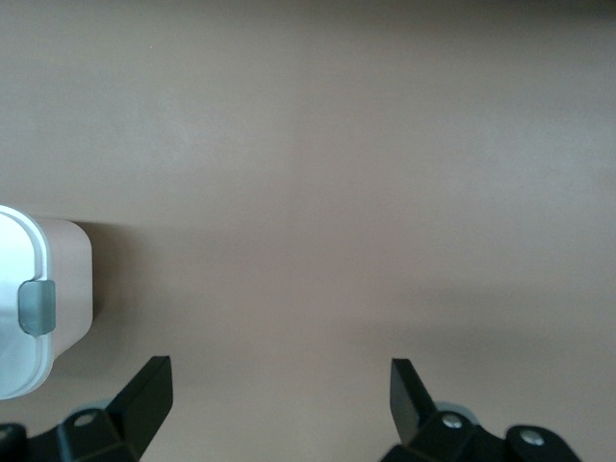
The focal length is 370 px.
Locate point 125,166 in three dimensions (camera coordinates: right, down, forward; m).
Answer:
(-0.287, -0.103, 0.575)

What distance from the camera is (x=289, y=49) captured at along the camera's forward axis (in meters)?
0.553

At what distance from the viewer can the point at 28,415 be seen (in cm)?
62.1

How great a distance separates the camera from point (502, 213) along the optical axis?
57.2cm

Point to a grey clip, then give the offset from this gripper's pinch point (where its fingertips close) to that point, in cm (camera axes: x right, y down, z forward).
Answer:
[37, 306], offset (-30.3, 2.5, 26.0)

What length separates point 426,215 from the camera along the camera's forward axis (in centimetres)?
57.5

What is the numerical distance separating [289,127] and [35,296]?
393 millimetres

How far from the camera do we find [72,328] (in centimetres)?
52.4

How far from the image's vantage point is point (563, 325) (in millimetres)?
589

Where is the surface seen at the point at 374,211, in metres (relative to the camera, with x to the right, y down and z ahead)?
(0.099, -0.033, 0.576)

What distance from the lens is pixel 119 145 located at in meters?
0.572

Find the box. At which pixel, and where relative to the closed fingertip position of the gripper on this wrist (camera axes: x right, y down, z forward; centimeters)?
(68, 279), offset (-31.6, 0.4, 33.6)

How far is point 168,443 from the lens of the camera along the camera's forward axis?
0.622 metres

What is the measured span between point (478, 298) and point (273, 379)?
35.4cm

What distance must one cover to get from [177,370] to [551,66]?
74.9cm

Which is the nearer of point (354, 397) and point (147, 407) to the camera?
point (147, 407)

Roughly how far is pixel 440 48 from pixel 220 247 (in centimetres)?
44.8

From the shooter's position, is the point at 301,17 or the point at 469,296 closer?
the point at 301,17

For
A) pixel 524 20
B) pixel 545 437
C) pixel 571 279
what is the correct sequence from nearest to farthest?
pixel 545 437 < pixel 524 20 < pixel 571 279
